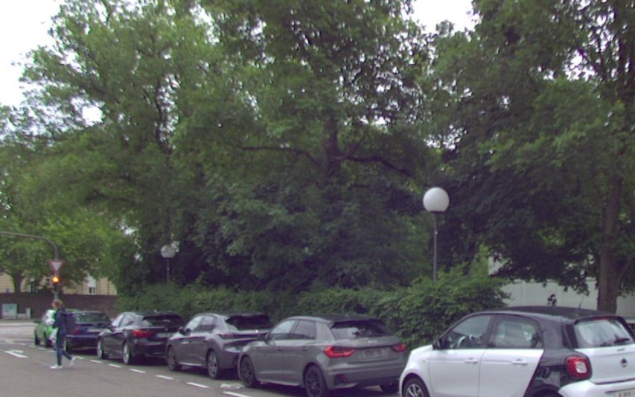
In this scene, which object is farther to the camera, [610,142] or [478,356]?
[610,142]

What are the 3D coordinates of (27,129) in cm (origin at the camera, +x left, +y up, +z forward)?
(1218, 272, 3282)

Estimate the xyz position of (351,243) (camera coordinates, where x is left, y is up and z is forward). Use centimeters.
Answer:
(-93, -119, 1995)

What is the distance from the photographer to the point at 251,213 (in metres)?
18.9

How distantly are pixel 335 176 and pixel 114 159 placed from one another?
12.1m

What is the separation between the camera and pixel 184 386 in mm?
14574

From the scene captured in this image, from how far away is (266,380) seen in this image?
44.0ft

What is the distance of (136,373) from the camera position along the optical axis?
18.1m

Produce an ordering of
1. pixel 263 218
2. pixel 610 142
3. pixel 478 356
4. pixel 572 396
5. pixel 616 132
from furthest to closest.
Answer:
pixel 263 218 → pixel 616 132 → pixel 610 142 → pixel 478 356 → pixel 572 396

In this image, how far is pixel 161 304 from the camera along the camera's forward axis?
2802cm

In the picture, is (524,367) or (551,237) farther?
(551,237)

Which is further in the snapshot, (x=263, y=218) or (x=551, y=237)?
(x=551, y=237)

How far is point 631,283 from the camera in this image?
18806 millimetres

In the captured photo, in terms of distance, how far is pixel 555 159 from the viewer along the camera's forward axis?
12.7 metres

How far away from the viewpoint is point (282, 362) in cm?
1298

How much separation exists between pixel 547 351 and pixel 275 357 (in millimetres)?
6118

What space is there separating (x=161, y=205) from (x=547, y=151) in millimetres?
19618

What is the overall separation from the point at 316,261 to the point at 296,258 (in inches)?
62.7

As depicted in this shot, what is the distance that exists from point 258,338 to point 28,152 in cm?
2358

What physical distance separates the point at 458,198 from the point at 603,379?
37.4 ft

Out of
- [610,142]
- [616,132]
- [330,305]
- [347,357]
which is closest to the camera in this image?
[347,357]

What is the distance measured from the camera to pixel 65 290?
76513mm

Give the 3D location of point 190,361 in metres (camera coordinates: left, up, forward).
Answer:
(2.92, -3.65, 17.04)
